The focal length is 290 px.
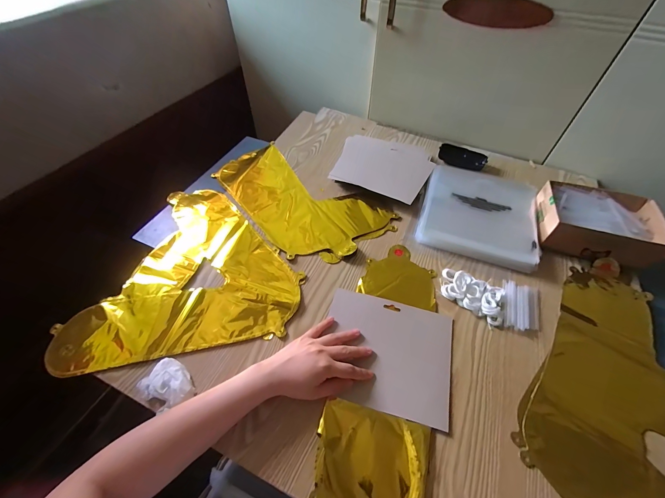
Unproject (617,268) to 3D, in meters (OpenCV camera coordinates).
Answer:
(0.516, 0.035, 0.533)

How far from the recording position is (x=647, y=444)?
379mm

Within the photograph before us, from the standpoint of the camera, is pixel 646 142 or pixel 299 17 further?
pixel 299 17

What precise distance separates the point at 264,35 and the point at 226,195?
65.1 cm

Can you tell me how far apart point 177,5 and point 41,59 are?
1.489 ft

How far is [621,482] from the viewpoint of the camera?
0.364 metres

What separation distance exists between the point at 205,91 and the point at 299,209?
76.5 cm

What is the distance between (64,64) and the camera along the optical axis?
0.735 m

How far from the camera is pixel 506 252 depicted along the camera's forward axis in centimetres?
54.0

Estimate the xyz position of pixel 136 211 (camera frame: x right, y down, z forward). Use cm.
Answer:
(-64.3, -12.4, 96.7)

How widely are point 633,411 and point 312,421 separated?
0.433 metres

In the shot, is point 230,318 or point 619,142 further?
point 619,142

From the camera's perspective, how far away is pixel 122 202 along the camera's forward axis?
911 mm

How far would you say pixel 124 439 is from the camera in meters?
0.324

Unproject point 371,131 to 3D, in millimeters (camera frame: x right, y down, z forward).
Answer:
(108, -322, 806)

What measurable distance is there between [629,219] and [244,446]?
749 mm

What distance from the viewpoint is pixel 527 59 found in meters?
0.643

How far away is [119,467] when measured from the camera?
298 millimetres

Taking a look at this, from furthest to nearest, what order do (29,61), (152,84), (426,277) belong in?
(152,84), (29,61), (426,277)

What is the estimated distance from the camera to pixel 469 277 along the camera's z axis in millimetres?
507

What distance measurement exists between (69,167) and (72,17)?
0.353 m

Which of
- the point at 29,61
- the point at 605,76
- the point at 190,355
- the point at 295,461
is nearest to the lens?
the point at 295,461
